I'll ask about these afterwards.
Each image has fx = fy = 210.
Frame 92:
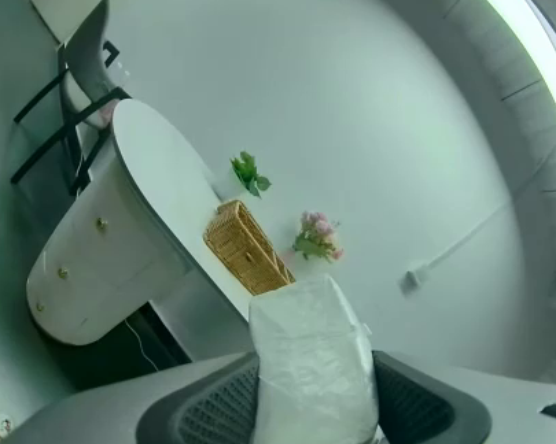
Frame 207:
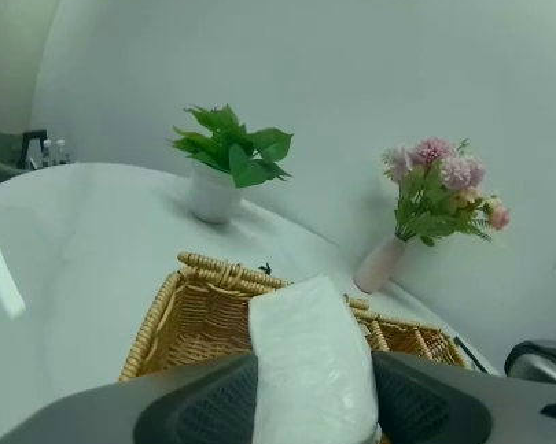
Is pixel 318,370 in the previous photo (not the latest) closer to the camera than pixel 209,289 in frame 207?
yes
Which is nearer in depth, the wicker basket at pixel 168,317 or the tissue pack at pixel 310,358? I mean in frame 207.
the tissue pack
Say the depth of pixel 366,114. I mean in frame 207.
16.6 inches
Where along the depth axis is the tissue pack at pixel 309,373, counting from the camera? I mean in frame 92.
2.9 inches
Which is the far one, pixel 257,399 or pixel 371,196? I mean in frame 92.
pixel 371,196
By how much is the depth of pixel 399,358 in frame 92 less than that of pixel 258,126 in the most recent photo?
17.9 inches
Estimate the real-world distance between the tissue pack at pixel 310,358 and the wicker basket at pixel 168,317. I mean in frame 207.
3.7 inches
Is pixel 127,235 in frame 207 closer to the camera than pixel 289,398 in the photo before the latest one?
no
